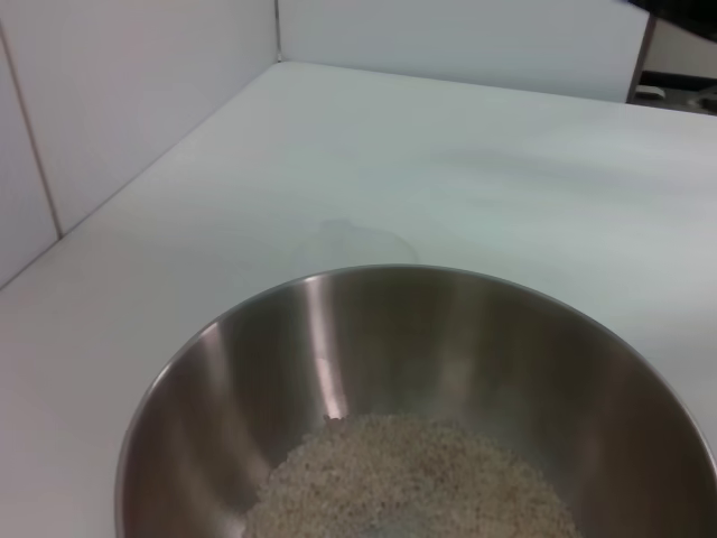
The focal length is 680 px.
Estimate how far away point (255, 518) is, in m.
0.326
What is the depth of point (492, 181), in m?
0.589
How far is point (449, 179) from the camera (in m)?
0.591
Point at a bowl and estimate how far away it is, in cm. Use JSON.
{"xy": [337, 337], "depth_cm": 35.6}
